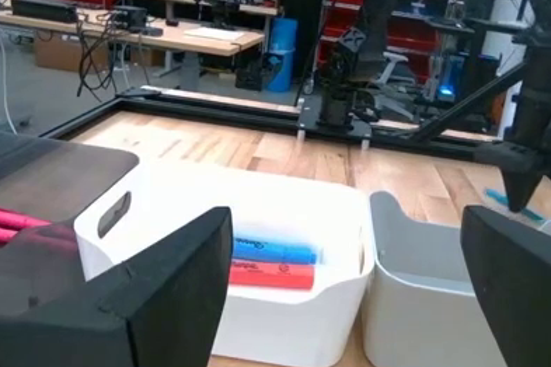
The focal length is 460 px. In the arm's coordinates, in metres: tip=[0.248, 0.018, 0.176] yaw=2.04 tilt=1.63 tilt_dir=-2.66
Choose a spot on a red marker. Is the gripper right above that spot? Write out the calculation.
Red marker: pixel (281, 275)
Spot straight below the gripper: below the picture
Gap right in the picture: about -0.013 m
Gap up in the picture: about 0.237 m
Picture right, in the arm's axes = (cos(yaw), sin(yaw)) = (cos(2.04), sin(2.04)) = (-0.452, 0.892)
Picture up, in the arm's axes = (-sin(yaw), cos(yaw)) = (-0.892, -0.452)
Move = gap right * picture right + gap up * picture up = -0.013 * (-0.452, 0.892) + 0.237 * (-0.892, -0.452) = (-0.206, -0.119) m
Goal = tip + move = (0.248, 0.018) + (-0.206, -0.119) = (0.042, -0.101) m
Distance to move = sqrt((-0.206)^2 + (-0.119)^2) = 0.238 m
Lined up (within 0.02 m)? 0.238 >= 0.02, so no
